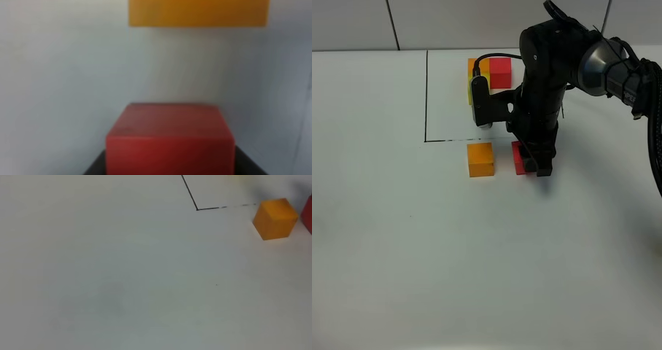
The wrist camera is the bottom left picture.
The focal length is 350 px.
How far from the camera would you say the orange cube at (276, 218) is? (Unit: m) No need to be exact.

0.48

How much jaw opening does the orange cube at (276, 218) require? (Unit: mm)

64

